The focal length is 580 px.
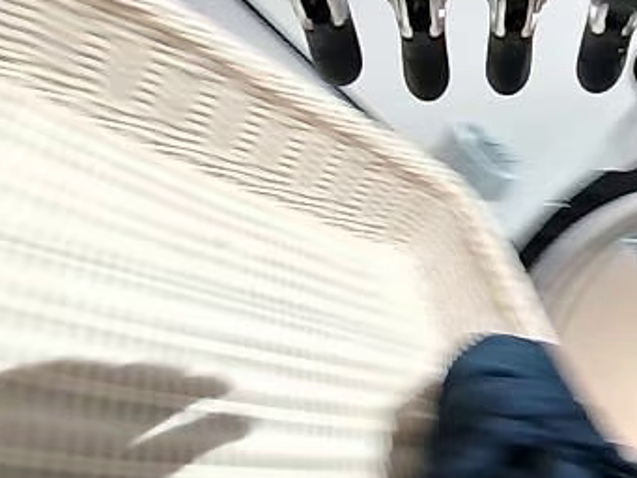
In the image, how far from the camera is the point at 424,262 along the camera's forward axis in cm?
43.1

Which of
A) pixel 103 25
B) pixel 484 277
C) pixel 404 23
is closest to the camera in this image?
pixel 404 23

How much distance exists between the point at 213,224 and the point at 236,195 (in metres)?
0.035

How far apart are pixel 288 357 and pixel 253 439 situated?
51 mm

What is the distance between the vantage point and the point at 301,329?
0.322m

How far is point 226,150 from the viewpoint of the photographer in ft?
1.180

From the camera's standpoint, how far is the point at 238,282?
1.041 ft

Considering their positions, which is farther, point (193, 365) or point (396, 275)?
point (396, 275)

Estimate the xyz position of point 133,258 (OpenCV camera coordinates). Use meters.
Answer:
(-0.081, 0.009, 0.287)

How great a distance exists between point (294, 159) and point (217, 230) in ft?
0.245

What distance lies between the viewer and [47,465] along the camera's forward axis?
0.213 metres

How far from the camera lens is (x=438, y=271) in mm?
422

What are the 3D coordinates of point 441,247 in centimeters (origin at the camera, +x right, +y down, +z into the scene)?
(9.2, 0.6, 42.8)

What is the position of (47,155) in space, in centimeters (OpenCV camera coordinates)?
(-11.8, -3.7, 29.5)

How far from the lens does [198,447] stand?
246 millimetres

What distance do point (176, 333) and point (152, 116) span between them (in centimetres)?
12.6

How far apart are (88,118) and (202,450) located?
17.7cm

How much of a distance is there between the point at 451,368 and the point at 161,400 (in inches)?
5.32

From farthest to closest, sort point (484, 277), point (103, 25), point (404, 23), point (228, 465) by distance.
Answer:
point (484, 277), point (103, 25), point (228, 465), point (404, 23)

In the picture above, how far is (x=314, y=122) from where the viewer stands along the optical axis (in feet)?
1.220

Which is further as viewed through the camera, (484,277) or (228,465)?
(484,277)

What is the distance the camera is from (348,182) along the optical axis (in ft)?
1.301
